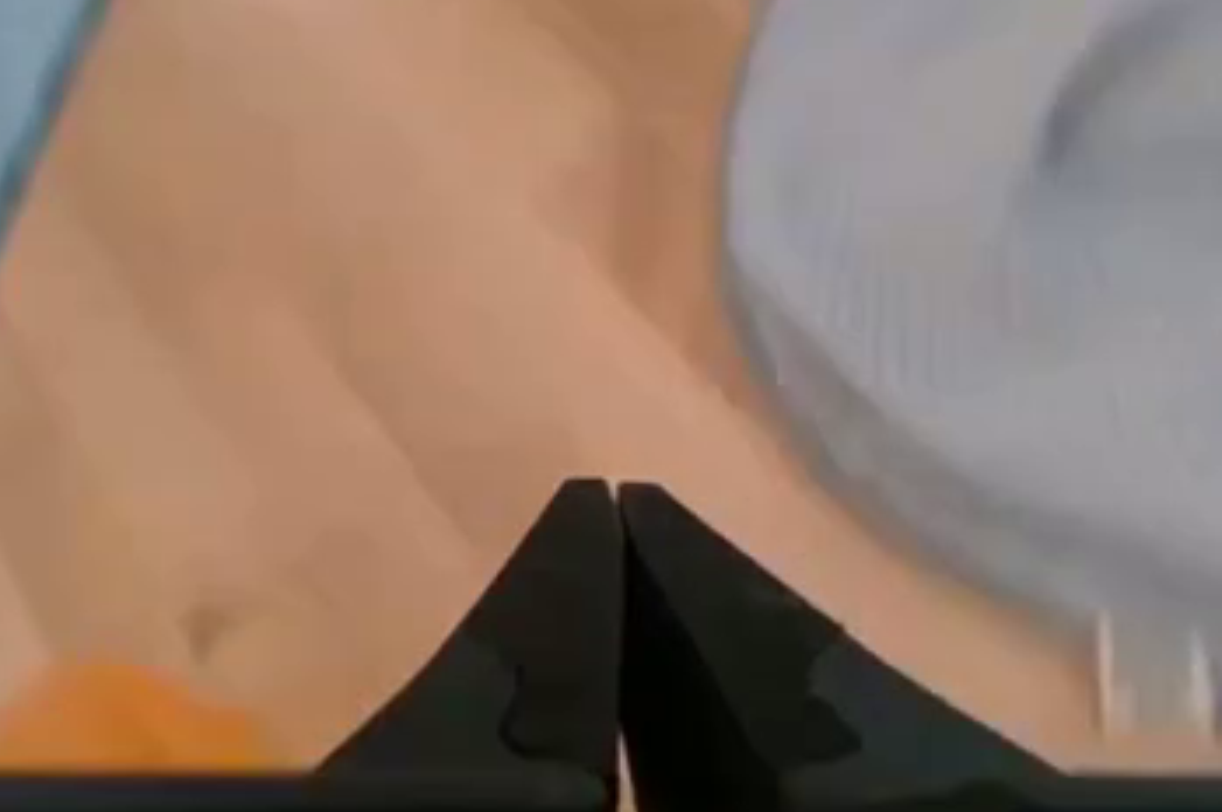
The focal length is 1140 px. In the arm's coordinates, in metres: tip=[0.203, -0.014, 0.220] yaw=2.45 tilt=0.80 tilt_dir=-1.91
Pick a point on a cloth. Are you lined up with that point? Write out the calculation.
Cloth: pixel (1192, 201)
Spot straight below the gripper: (839, 703)
Error right in the image ≈ 0.109 m
Error up in the image ≈ 0.128 m
Image right, in the arm's axes = (cos(yaw), sin(yaw)) = (cos(2.45), sin(2.45)) = (-0.770, 0.638)
Image up, in the arm's axes = (-sin(yaw), cos(yaw)) = (-0.638, -0.770)
Move = error right × image right + error up × image up = 0.109 × (-0.770, 0.638) + 0.128 × (-0.638, -0.770) = (-0.166, -0.029) m
Goal = tip + move = (0.203, -0.014) + (-0.166, -0.029) = (0.037, -0.043) m
Distance to move = √((-0.166)² + (-0.029)²) = 0.169 m
Lined up (within 0.02 m)? 0.169 ≥ 0.02, so no
